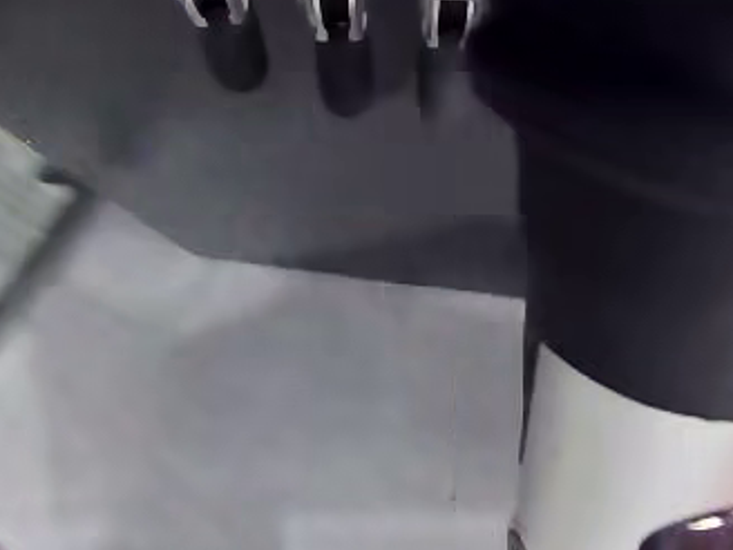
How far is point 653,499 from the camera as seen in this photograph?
79 mm

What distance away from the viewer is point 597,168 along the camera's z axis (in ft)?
0.192

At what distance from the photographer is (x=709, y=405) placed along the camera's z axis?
0.065 meters

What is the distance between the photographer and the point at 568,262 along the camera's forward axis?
6.9cm

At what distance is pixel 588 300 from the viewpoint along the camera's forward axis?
2.71 inches

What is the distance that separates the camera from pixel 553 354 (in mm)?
80

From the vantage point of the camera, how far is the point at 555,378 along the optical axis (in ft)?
0.265

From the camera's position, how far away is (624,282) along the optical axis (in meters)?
0.063
